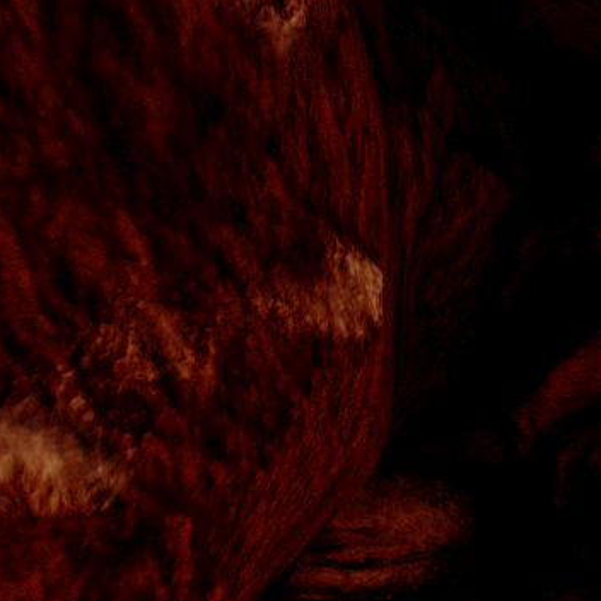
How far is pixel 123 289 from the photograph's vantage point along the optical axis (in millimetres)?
2001

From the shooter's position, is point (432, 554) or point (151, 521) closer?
point (151, 521)

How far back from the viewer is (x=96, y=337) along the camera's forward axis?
6.17ft

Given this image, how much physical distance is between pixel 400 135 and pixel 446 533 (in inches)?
227

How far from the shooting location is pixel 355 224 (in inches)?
136

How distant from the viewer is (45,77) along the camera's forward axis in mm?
1849

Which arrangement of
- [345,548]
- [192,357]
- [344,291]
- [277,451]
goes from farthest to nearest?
[345,548] > [344,291] > [277,451] > [192,357]

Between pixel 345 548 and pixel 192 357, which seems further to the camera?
pixel 345 548

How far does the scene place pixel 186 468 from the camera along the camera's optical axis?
6.74ft

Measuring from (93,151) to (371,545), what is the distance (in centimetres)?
697

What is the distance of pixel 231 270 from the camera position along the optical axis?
2402mm

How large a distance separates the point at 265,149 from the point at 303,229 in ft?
1.39

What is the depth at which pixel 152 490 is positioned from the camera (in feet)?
6.22

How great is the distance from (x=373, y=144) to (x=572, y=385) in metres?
4.17

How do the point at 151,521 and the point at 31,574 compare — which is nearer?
the point at 31,574

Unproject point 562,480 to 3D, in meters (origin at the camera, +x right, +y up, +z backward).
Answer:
(3.33, -2.30, -6.61)

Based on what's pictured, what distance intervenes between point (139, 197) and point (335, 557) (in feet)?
21.9

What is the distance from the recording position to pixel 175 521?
2040mm

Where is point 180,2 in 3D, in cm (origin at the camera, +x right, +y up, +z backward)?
(-45, 110, -227)

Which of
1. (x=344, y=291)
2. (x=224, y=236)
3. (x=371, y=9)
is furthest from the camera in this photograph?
(x=371, y=9)

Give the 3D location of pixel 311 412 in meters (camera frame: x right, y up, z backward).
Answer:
(0.06, -0.59, -2.77)

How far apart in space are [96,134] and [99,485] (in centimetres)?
119

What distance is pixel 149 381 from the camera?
1.98m
